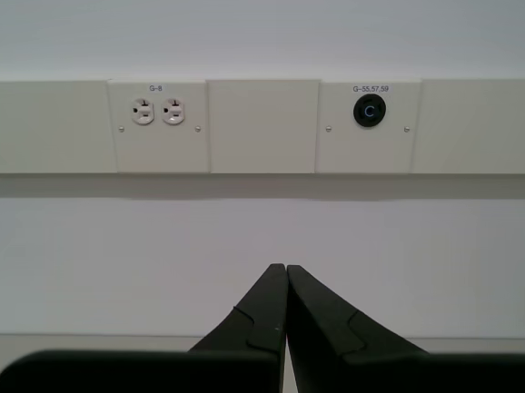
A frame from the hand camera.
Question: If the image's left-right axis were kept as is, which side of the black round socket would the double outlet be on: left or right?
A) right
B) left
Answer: B

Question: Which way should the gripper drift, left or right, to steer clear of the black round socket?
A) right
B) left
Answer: B

